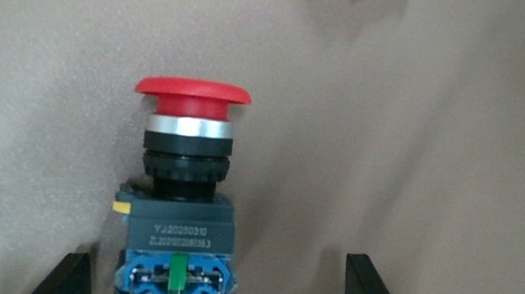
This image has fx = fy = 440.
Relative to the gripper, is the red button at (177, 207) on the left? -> Yes
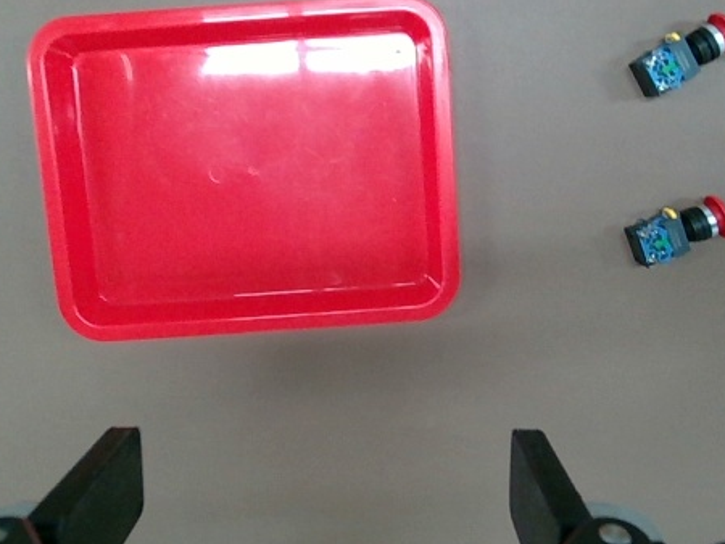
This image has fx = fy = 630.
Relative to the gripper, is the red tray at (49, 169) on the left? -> Yes
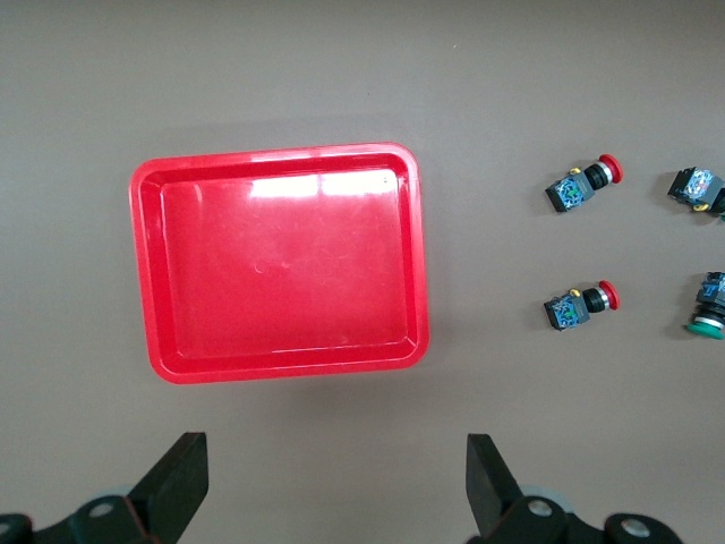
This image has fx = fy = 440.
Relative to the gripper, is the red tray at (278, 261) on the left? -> Yes
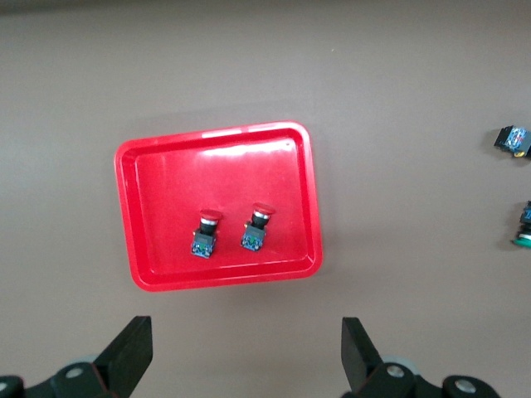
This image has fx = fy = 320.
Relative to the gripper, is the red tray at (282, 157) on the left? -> No
